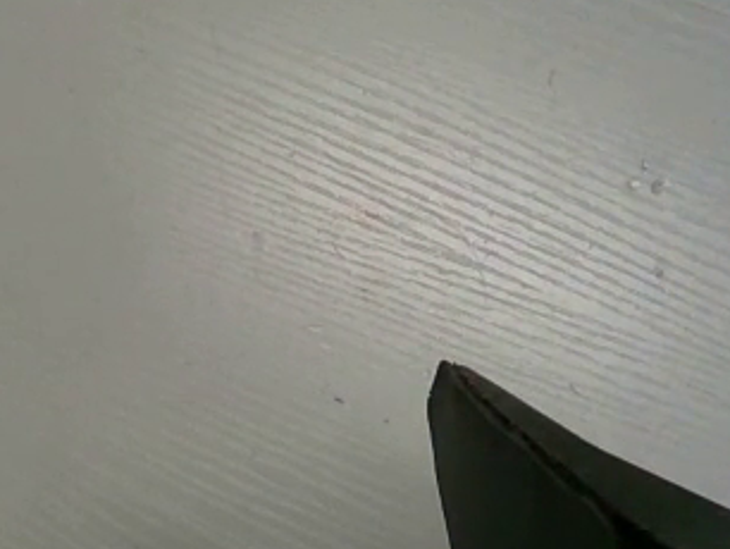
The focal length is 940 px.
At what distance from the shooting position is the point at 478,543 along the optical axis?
12.8 centimetres

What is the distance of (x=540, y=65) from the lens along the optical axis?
0.268 m

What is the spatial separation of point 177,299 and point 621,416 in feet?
0.407

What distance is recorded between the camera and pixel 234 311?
0.874 ft

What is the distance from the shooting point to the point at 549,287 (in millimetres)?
259

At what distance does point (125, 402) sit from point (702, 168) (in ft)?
0.557

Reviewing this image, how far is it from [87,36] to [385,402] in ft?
0.474

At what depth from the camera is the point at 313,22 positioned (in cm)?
27.6

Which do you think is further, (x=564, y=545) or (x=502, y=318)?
(x=502, y=318)

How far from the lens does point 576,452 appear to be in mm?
110

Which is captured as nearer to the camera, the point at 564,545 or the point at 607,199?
the point at 564,545

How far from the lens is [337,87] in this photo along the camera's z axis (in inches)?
10.74

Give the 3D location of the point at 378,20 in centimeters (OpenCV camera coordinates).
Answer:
(0.3, -7.3, 27.4)

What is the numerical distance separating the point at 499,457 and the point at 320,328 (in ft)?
0.482

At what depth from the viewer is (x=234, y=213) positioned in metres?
0.270

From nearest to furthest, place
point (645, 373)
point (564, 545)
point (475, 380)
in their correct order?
point (564, 545) < point (475, 380) < point (645, 373)

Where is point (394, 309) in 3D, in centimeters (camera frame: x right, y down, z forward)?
(0.7, 1.0, 26.2)

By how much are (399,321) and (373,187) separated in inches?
1.51

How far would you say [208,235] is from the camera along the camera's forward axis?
0.270 metres

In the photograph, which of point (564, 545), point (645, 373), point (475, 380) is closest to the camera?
point (564, 545)

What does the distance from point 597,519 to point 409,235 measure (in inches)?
6.96

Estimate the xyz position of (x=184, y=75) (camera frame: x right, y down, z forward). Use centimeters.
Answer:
(-5.4, -6.0, 27.8)

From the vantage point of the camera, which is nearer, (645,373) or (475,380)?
(475,380)
